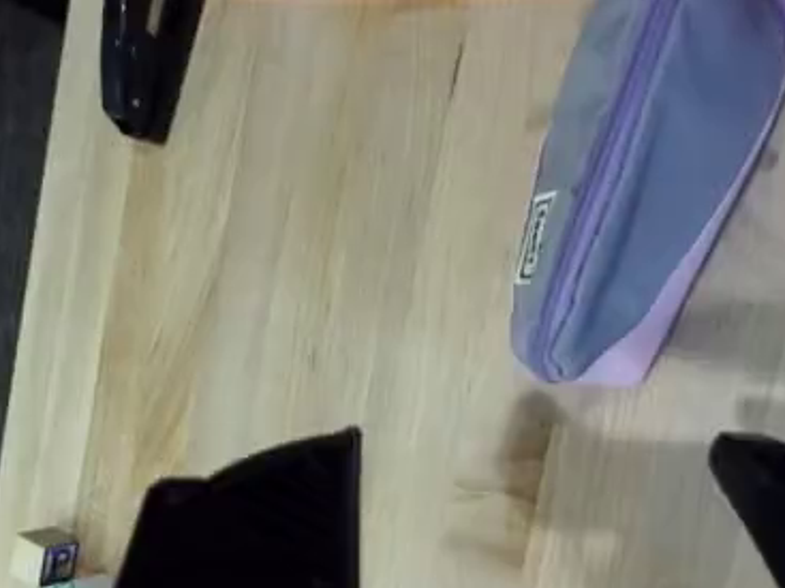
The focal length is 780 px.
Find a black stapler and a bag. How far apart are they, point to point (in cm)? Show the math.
Black stapler: at (146, 28), depth ≈ 48.4 cm
Bag: at (683, 60), depth ≈ 29.9 cm
Gap in the image plane ≈ 27.5 cm
Depth gap = 48.4 − 29.9 = 18.5 cm
Distance = √(gap in the image plane² + depth gap²) = √(27.5² + 18.5²) = 33.1 cm
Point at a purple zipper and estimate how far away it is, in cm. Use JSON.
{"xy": [627, 105], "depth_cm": 30.2}
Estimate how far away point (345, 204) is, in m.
0.449
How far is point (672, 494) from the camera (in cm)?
36.2
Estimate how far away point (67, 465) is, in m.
0.558
